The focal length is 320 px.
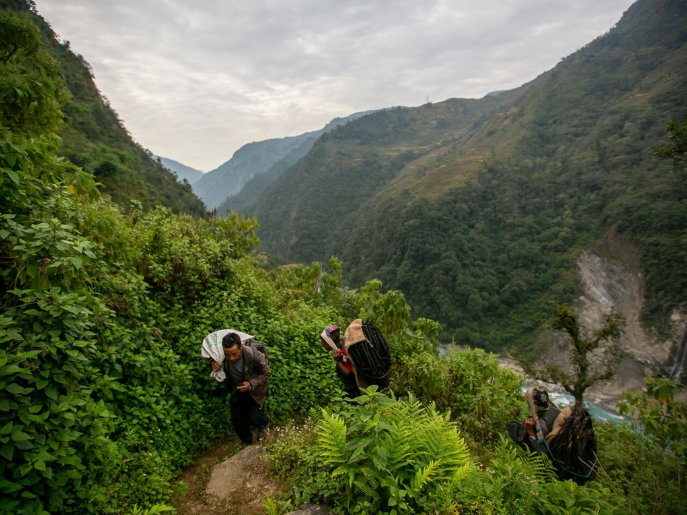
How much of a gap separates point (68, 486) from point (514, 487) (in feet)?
10.6

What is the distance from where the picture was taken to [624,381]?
4167 centimetres

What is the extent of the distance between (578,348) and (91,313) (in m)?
20.4

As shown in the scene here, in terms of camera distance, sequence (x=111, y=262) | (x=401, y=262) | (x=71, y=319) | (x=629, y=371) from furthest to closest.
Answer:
1. (x=401, y=262)
2. (x=629, y=371)
3. (x=111, y=262)
4. (x=71, y=319)

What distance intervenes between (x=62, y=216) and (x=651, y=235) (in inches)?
2861

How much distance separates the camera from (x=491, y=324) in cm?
5777

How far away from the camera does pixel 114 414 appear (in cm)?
292

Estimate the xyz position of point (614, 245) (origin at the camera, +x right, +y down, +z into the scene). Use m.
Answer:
(49.55, -2.22, 57.28)

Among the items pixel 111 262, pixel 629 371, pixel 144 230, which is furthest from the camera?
pixel 629 371

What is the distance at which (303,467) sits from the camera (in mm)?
2913

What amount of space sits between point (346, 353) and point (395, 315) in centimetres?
252

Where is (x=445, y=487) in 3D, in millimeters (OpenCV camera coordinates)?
(668, 1501, 2066)

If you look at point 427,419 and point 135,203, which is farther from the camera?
point 135,203

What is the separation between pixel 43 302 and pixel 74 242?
64 centimetres

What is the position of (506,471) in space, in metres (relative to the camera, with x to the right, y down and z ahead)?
(1.21, 1.58, 2.34)

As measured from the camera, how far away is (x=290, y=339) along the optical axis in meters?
4.91

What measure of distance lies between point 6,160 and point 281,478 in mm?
3654

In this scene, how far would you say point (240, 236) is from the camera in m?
6.68

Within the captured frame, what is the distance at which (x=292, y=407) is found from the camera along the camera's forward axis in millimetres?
4482

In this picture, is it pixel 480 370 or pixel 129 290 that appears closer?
pixel 129 290

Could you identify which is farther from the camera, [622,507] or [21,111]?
[21,111]

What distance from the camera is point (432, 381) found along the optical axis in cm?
508

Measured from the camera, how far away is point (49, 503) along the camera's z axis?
220 cm
